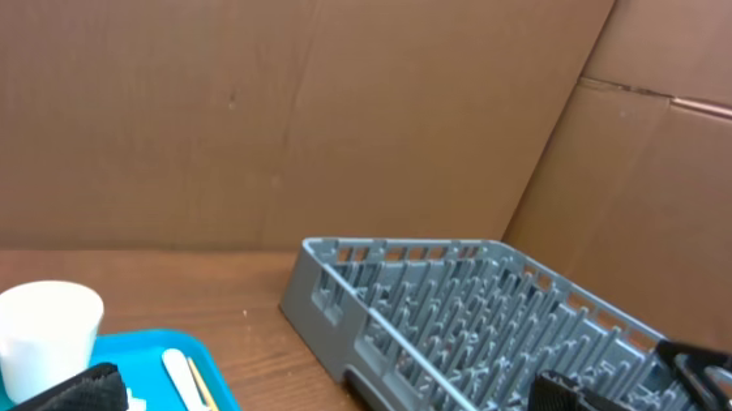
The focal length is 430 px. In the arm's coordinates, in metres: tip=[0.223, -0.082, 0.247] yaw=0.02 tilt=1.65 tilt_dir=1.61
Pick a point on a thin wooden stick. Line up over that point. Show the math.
Thin wooden stick: at (193, 369)
Where the gripper would land: below the image
Gap right in the image: about -0.066 m
Gap up in the image: about 0.277 m
Image right, in the arm's axes = (cos(yaw), sin(yaw)) = (cos(0.02), sin(0.02)) = (1.000, 0.020)
Image up, in the arm's axes = (-sin(yaw), cos(yaw)) = (-0.020, 1.000)
Move = gap right * image right + gap up * image up = -0.066 * (1.000, 0.020) + 0.277 * (-0.020, 1.000) = (-0.072, 0.276) m
Target = tip + move = (0.223, -0.082) + (-0.072, 0.276) = (0.151, 0.194) m
Distance to move = sqrt((-0.072)^2 + 0.276^2) = 0.285 m
Already lined up (within 0.02 m)? 0.285 >= 0.02, so no
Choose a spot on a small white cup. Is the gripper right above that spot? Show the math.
Small white cup: at (46, 313)
Where the gripper would land: below the image
Gap right in the image: about -0.190 m
Gap up in the image: about 0.231 m
Image right, in the arm's axes = (cos(yaw), sin(yaw)) = (cos(0.02), sin(0.02)) = (1.000, 0.020)
Image up, in the arm's axes = (-sin(yaw), cos(yaw)) = (-0.020, 1.000)
Move = gap right * image right + gap up * image up = -0.190 * (1.000, 0.020) + 0.231 * (-0.020, 1.000) = (-0.195, 0.227) m
Target = tip + move = (0.223, -0.082) + (-0.195, 0.227) = (0.028, 0.145) m
Distance to move = sqrt((-0.195)^2 + 0.227^2) = 0.299 m
Lined up (within 0.02 m)? 0.299 >= 0.02, so no
